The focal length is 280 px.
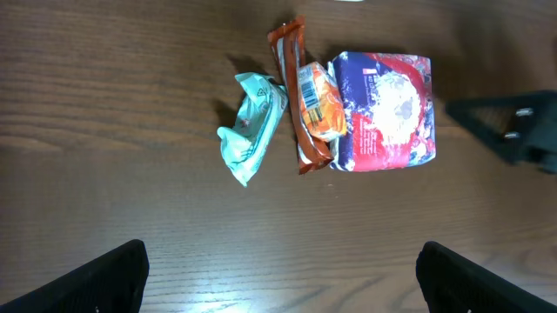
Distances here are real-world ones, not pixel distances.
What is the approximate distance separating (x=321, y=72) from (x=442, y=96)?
23.3cm

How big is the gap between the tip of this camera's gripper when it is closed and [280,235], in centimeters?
25.2

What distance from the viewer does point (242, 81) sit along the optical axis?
0.28 m

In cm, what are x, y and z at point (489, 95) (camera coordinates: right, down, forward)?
(32.2, -9.6, 43.1)

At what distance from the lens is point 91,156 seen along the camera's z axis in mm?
288

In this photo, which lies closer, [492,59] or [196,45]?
[196,45]

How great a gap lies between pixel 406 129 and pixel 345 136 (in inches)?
2.87

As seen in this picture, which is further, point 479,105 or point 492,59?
point 492,59

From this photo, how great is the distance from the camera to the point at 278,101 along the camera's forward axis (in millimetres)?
297

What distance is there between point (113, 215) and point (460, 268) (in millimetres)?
313

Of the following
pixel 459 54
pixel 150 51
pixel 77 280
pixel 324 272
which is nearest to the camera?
pixel 77 280

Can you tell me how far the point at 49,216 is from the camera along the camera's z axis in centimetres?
27.7

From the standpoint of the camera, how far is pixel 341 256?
0.36m

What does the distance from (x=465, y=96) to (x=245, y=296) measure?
416 millimetres

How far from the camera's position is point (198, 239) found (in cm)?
31.5

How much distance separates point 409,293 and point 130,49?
1.517ft

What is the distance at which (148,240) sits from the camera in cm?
30.1

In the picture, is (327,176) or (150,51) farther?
(327,176)

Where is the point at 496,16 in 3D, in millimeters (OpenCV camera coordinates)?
(338, -221, 439)

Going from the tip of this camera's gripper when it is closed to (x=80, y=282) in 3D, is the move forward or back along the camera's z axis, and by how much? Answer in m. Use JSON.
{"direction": "back", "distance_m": 0.028}

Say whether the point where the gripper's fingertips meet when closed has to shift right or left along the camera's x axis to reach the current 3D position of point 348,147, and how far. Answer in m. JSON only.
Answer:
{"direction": "right", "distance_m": 0.074}

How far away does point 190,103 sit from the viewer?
0.32 metres

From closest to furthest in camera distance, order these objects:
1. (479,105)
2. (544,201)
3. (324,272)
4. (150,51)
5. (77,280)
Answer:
(77,280)
(479,105)
(150,51)
(324,272)
(544,201)

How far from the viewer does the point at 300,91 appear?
0.29 meters

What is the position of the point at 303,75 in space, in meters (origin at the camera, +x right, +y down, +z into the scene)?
(0.022, -0.083, 0.285)

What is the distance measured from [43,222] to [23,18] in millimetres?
201

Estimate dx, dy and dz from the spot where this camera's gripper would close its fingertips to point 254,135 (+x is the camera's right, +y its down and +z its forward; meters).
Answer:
(-0.026, -0.056, 0.194)
